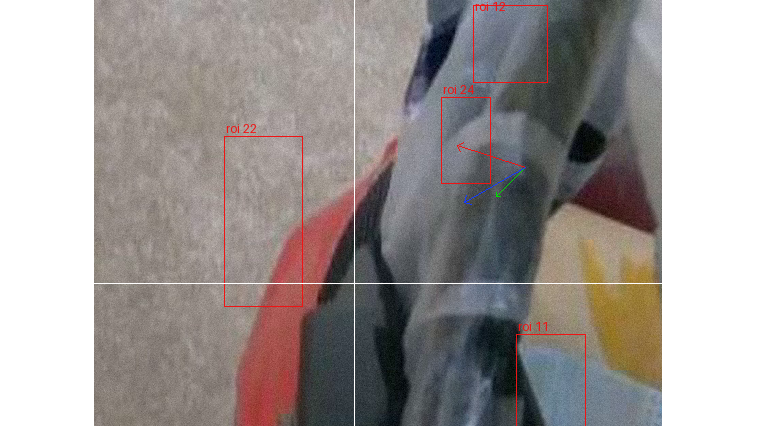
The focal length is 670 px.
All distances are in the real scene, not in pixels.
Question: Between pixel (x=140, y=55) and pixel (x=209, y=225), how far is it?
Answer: It's about 13.2 cm.

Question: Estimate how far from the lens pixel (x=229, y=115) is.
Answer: Around 59.1 cm.

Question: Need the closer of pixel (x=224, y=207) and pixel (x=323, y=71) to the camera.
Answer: Pixel (x=224, y=207), by the look of it.

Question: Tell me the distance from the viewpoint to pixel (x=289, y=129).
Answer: Approximately 62.0 cm.

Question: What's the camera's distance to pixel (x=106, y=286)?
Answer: That's 46.6 cm.

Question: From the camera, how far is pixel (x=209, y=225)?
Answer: Close to 53.2 cm.

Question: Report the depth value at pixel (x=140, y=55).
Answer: Its depth is about 56.7 cm.

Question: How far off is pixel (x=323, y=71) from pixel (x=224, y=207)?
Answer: It comes to 18.0 cm.

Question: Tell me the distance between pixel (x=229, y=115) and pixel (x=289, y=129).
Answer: 5.8 cm

